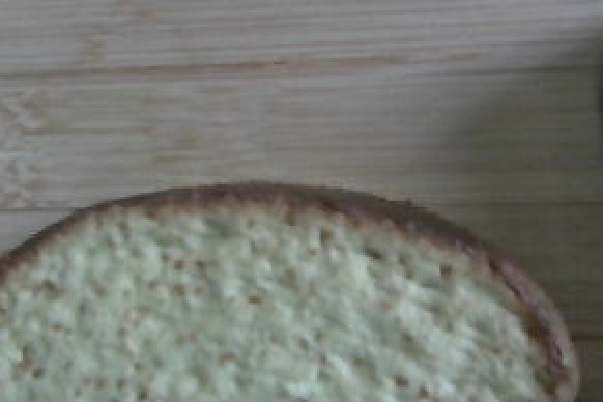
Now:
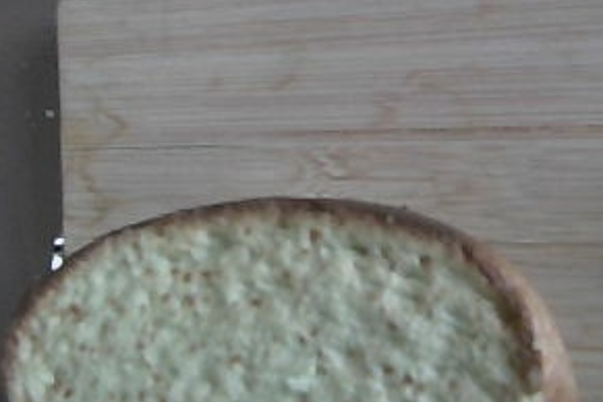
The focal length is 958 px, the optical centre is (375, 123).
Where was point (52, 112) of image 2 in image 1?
out of view
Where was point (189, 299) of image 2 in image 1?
moved
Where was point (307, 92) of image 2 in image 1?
out of view
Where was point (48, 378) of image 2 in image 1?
moved
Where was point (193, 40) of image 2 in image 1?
out of view
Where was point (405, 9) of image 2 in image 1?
out of view
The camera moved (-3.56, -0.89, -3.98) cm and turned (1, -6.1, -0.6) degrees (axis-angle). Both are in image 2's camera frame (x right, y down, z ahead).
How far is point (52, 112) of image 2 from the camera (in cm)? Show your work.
In image 1: out of view, so can't triangulate
Estimated depth ≈ 27.0 cm
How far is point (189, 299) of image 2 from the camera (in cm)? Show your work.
In image 1: it moved, so can't triangulate
Estimated depth ≈ 16.2 cm
